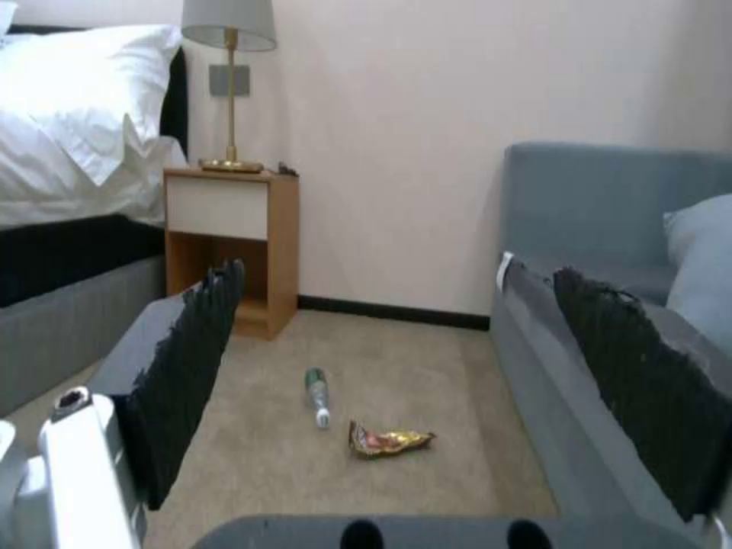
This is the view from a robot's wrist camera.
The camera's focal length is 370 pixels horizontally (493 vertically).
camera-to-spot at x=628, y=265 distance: 1.2 m
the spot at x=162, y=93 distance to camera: 1.4 m
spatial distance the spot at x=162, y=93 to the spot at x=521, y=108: 1.4 m
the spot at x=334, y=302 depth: 1.6 m
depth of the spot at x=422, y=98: 1.5 m
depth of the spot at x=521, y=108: 1.4 m
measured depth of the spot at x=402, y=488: 0.8 m
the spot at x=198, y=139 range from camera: 1.6 m
